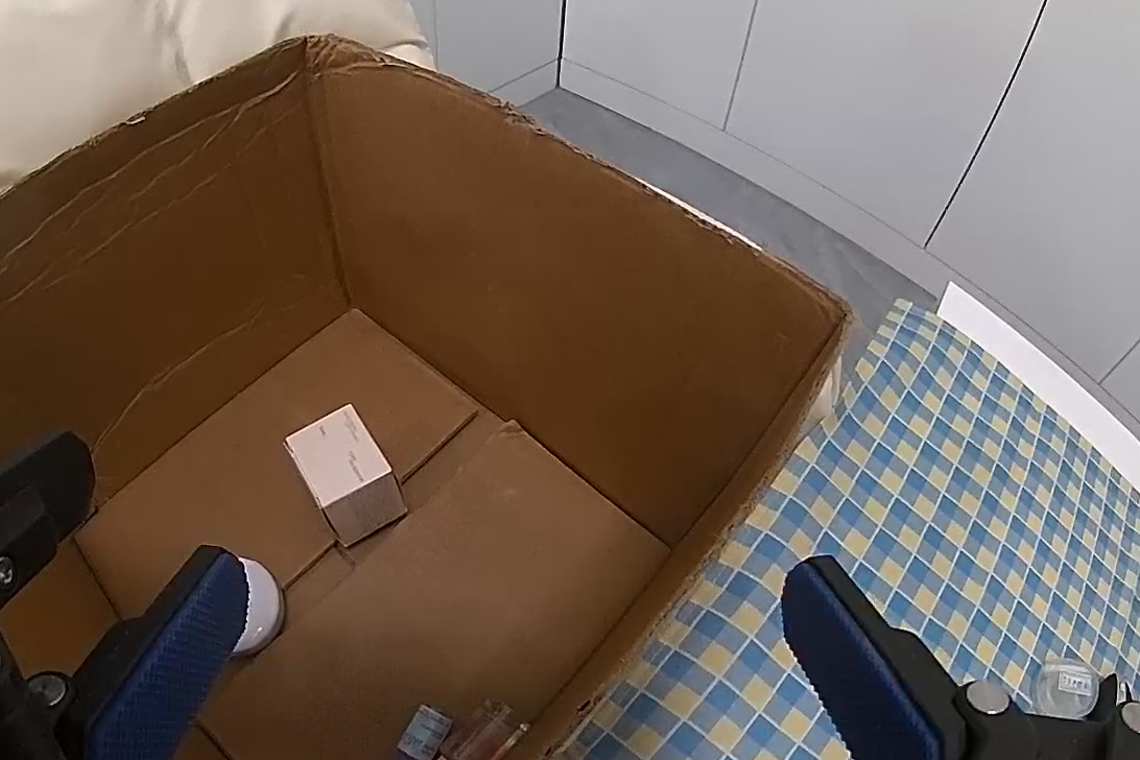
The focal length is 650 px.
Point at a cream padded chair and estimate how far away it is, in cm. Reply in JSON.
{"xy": [39, 58], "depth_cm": 28.3}
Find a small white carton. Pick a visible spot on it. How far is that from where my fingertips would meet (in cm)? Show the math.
Where the fingertips would meet: pixel (516, 553), depth: about 12.9 cm
Small white carton: pixel (347, 473), depth: about 31.9 cm
Forward = object depth - fingertip depth = 31.9 - 12.9 = 19.0 cm
Right of the fingertips: about -8.5 cm
Down from the fingertips: about 1.3 cm
Straight-line distance = sqrt(forward^2 + right^2 + down^2) = sqrt(19.0^2 + (-8.5)^2 + 1.3^2) = 20.9 cm
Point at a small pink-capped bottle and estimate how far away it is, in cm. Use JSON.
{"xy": [472, 753], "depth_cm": 27.2}
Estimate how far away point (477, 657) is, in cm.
31.9
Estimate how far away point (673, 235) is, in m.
0.221
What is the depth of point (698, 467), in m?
0.295
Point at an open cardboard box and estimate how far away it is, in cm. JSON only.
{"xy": [561, 257], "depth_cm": 27.1}
